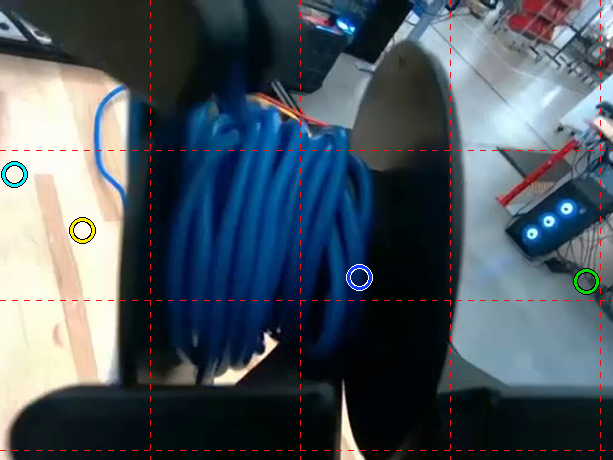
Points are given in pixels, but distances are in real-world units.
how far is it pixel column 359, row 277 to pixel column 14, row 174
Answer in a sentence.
The vector from pixel column 359, row 277 to pixel column 14, row 174 has a length of 0.362 metres.

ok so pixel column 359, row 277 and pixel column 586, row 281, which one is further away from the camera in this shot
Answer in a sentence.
From the camera's viewpoint, the farther of pixel column 359, row 277 and pixel column 586, row 281 is pixel column 586, row 281.

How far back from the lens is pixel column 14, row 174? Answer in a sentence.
The z-distance from the camera to pixel column 14, row 174 is 0.335 metres.

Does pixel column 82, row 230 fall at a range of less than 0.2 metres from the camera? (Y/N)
N

